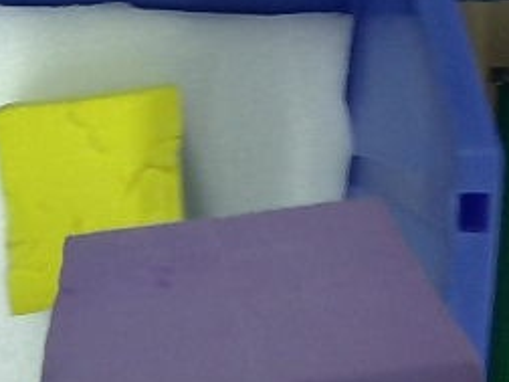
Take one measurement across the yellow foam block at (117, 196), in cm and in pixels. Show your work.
Physical size: about 6.0 cm
Endpoints: (6, 209), (183, 189)
Size in the image = sqrt((183 - 6)^2 + (209 - 189)^2) = 178 px
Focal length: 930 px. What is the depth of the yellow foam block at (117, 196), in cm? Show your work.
Depth = focal length * physical size / size in the image = 930 * 6.0 / 178 = 31.3 cm
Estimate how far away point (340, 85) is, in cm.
33.4
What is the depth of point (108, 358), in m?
0.13
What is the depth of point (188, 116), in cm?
33.2
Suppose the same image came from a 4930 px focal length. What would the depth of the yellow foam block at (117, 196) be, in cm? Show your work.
Depth = focal length * physical size / size in the image = 4930 * 6.0 / 178 = 166.2 cm
